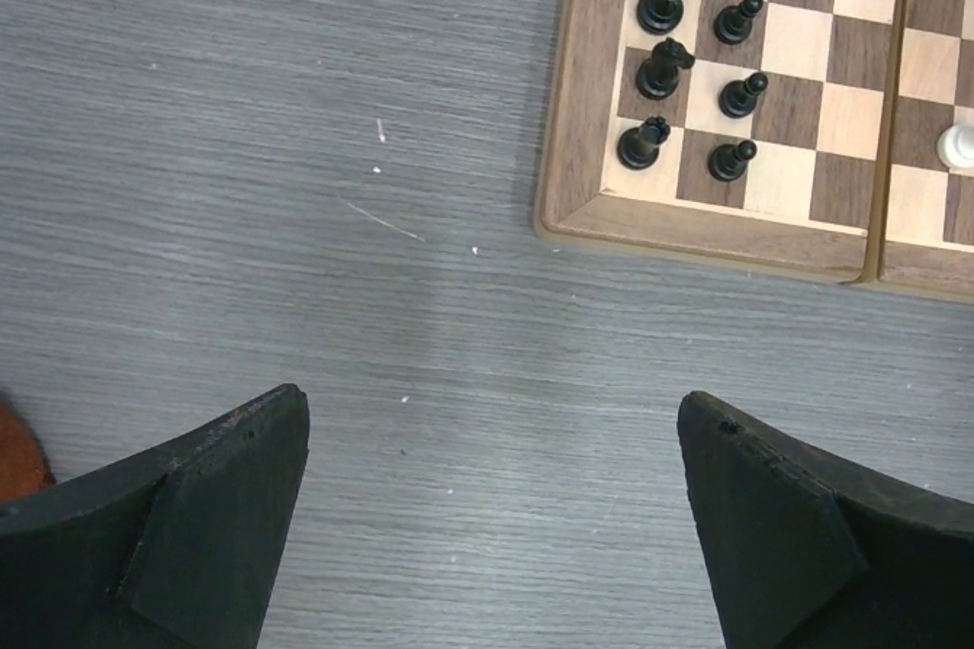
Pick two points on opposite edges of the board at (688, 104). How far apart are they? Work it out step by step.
Physical size ≈ 14.5 cm
Endpoints: (555, 87), (880, 130)
Size in the image = √((880 - 555)² + (130 - 87)²) = 328 px
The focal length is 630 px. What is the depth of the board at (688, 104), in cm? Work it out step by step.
Depth = focal length · physical size / size in the image = 630 · 14.5 / 328 = 27.9 cm
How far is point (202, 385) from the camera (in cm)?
26.9
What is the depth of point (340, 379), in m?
0.275
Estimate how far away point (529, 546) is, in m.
0.282
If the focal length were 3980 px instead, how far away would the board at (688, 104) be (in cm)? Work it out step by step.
Depth = focal length · physical size / size in the image = 3980 · 14.5 / 328 = 175.9 cm
